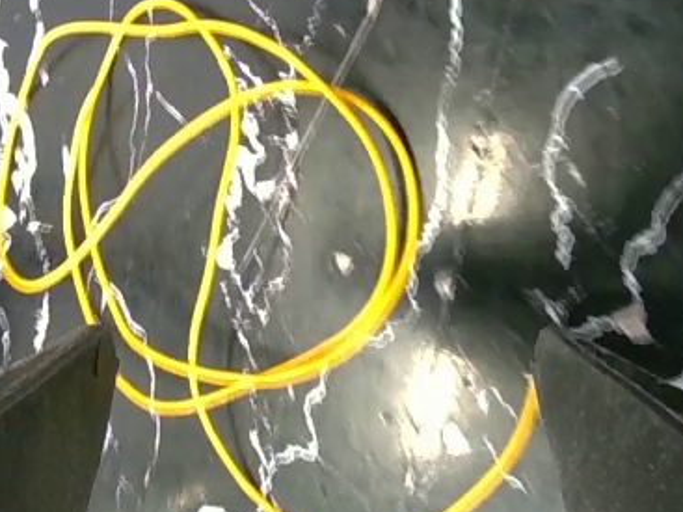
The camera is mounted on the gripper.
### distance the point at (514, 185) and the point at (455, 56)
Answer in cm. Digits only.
3.0

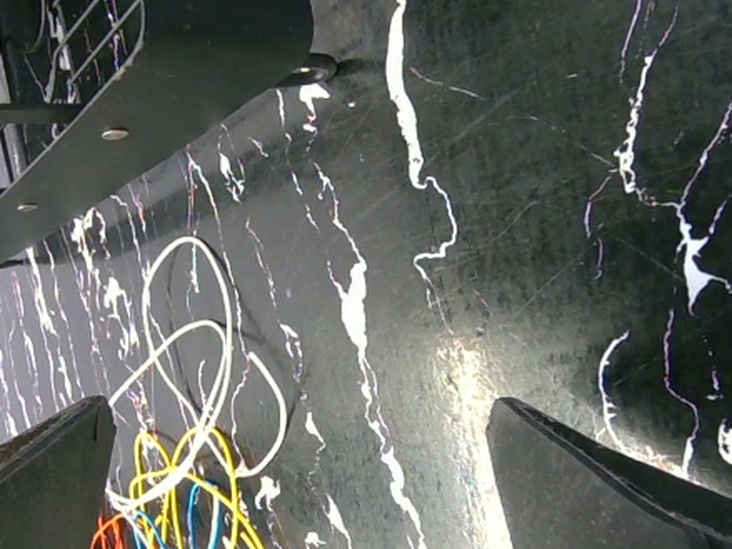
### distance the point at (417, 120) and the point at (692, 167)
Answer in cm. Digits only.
7.2

